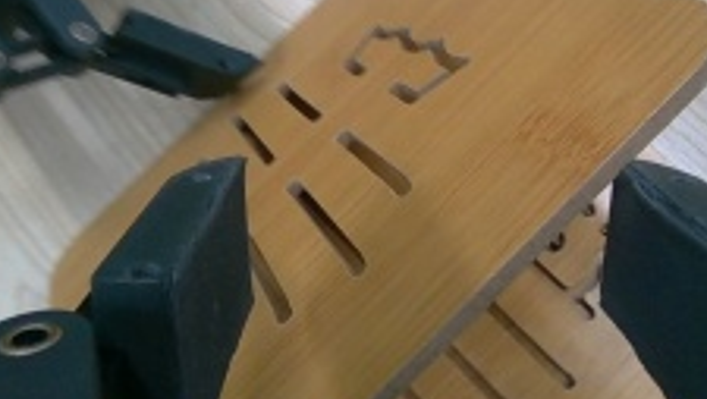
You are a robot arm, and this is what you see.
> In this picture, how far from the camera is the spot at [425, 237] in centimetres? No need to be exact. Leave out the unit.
10
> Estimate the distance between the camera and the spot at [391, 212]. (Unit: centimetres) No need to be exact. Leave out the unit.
11
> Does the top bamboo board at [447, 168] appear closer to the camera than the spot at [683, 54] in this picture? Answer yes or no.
No
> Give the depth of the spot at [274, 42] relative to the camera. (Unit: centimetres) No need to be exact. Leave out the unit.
22
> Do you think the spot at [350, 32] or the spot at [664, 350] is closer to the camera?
spot at [664, 350]
